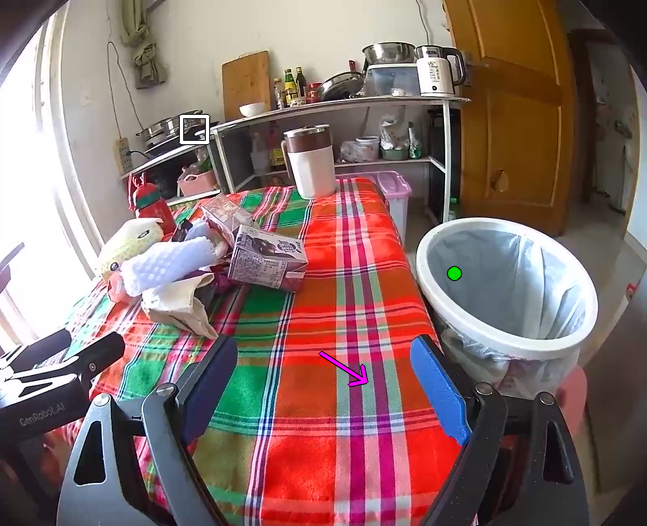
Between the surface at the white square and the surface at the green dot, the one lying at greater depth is the surface at the white square.
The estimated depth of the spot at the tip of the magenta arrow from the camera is 0.159 meters.
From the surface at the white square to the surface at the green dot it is 1.252 meters.
